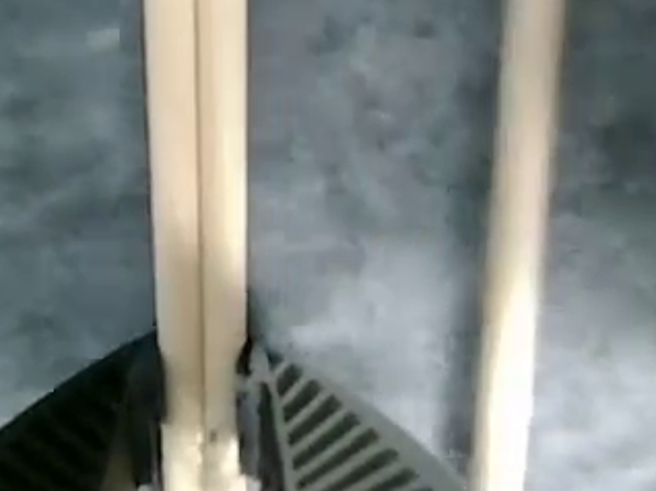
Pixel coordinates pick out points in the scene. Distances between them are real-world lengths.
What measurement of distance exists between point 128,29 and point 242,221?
0.083 ft

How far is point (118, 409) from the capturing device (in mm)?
107

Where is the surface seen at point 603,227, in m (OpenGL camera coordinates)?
(0.031, 0.002, -0.112)

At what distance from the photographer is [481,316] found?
11.6cm

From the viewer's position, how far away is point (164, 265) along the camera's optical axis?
0.356 feet

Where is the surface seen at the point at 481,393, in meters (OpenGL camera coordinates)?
(0.019, -0.018, -0.120)

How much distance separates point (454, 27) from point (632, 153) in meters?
0.025

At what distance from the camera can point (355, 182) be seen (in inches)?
4.21

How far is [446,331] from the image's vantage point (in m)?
0.116

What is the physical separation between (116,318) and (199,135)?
26mm

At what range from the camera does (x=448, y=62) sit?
0.334 feet

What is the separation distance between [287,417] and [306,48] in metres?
0.042

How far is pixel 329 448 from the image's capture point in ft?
0.335

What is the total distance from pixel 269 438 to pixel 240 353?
0.014m

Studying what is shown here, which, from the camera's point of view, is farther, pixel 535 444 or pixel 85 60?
pixel 535 444

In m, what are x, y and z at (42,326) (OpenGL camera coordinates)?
(-0.035, -0.010, -0.111)

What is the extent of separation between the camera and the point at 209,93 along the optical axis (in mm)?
100

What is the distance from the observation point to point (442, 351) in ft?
0.383

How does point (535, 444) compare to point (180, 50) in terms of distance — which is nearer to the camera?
point (180, 50)
